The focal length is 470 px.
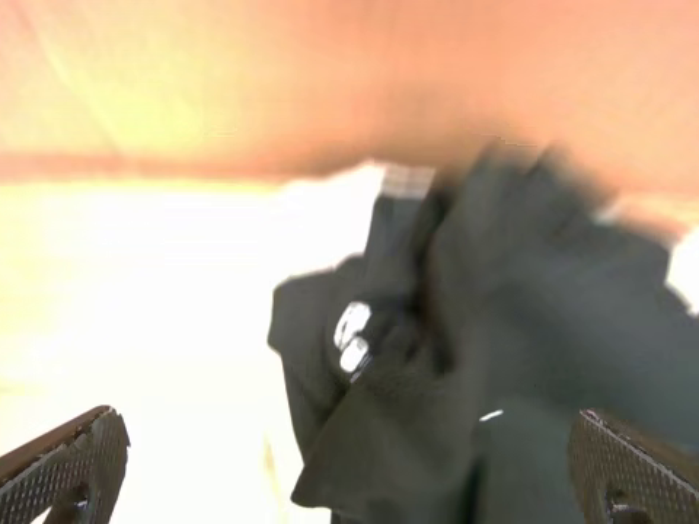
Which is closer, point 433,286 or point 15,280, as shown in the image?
point 433,286

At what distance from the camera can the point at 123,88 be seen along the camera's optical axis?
0.899 ft

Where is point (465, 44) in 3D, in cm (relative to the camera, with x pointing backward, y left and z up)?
(-24.6, -6.1, 11.4)

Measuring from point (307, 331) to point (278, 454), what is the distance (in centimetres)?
10.5

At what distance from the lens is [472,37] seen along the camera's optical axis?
24.1 cm

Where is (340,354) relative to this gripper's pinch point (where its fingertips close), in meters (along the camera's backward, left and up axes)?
(-0.182, 0.005, -0.020)

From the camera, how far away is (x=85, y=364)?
12.98 inches

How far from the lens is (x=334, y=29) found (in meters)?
0.233

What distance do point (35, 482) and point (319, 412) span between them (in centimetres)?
22.8

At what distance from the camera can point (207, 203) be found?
14.74 inches

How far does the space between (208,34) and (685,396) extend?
310mm

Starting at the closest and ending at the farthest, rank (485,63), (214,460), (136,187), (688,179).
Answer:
(485,63)
(214,460)
(136,187)
(688,179)

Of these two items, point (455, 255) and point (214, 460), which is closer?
point (455, 255)

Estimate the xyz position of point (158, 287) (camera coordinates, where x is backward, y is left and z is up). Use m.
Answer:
(-0.351, 0.143, -0.019)

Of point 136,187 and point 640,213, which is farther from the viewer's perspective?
point 640,213

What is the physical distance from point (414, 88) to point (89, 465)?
0.854 ft

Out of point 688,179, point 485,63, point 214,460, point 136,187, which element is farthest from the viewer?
point 688,179

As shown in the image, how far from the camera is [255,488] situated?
0.320 metres

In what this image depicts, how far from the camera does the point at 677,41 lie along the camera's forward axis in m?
0.249

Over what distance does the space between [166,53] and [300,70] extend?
7.1 centimetres

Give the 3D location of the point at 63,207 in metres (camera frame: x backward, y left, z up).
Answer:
(-0.360, 0.220, 0.042)

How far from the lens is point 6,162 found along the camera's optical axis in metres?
0.364

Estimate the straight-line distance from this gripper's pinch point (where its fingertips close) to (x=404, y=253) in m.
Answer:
0.192

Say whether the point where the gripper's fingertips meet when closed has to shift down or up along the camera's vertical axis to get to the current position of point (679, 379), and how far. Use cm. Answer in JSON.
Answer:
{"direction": "down", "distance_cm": 2.8}

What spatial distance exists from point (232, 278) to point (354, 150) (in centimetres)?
13.5

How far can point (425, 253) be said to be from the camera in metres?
0.278

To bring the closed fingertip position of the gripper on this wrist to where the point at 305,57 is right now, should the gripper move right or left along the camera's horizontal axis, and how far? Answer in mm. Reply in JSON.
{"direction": "left", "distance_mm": 23}
